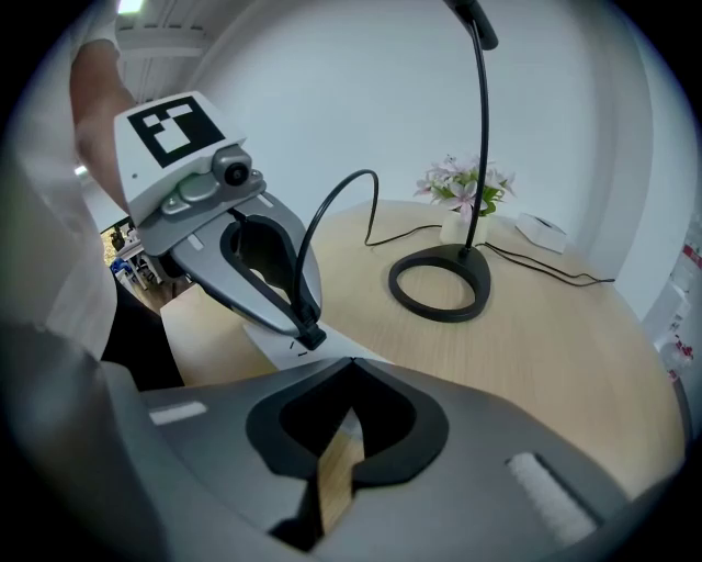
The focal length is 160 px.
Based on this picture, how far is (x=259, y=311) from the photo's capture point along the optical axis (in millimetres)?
95

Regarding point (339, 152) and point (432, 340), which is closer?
point (432, 340)

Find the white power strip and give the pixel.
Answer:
(281, 343)

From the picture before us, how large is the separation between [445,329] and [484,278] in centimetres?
11.7

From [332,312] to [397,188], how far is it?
0.82 m

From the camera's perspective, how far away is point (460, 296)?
0.21 metres

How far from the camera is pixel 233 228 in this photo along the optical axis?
0.10 metres

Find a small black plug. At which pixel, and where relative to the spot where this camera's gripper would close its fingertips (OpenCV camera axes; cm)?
[312, 334], offset (-2.3, -1.3, 0.9)

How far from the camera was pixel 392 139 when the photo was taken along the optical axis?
65.4 centimetres

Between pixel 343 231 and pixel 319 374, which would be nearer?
pixel 319 374

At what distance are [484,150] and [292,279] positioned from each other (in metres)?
0.31

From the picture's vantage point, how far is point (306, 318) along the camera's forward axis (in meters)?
0.11

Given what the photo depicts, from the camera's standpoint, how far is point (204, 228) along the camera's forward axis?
0.289 feet

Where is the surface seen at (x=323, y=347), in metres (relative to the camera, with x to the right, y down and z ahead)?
(-0.024, 0.055, 0.128)

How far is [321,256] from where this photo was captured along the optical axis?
0.33 metres

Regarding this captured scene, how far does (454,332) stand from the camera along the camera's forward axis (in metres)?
0.16

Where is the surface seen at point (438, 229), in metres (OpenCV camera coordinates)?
(0.238, -0.139, 0.421)

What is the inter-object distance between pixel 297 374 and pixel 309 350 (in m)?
0.05

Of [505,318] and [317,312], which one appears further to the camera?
[505,318]
